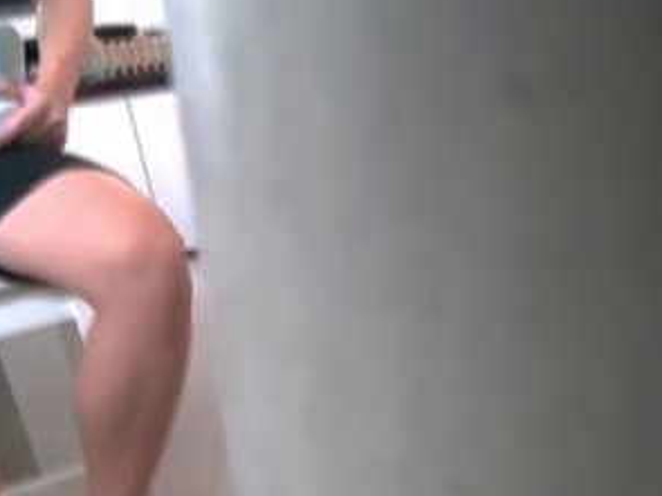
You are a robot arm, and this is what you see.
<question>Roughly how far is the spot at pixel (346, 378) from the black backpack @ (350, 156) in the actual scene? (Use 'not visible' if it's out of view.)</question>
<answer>not visible</answer>
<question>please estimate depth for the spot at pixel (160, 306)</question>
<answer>Roughly 99.2 centimetres</answer>
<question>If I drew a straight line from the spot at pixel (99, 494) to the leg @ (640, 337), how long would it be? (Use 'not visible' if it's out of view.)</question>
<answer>Roughly 104.4 centimetres</answer>
